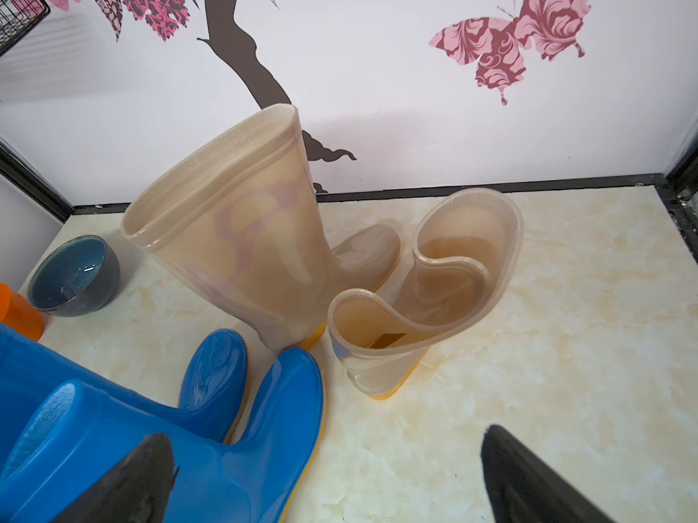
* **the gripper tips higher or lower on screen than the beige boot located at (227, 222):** lower
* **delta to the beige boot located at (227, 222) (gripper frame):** 8.7 centimeters to the left, 0.0 centimeters up and 19.2 centimeters forward
